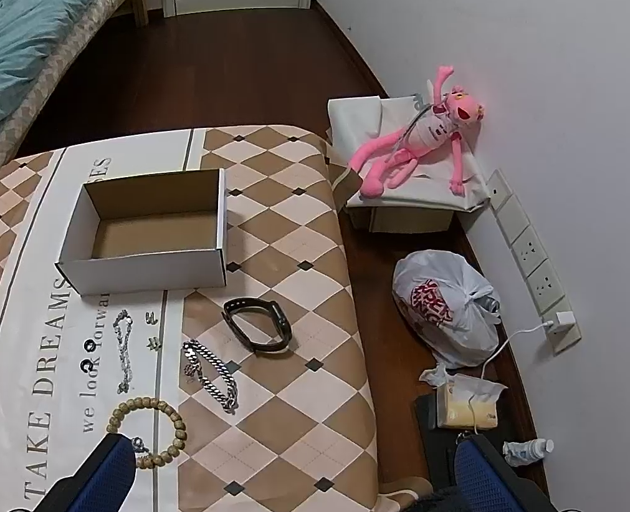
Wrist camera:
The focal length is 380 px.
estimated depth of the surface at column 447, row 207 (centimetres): 92.6
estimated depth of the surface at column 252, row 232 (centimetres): 46.9
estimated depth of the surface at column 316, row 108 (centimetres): 146.1
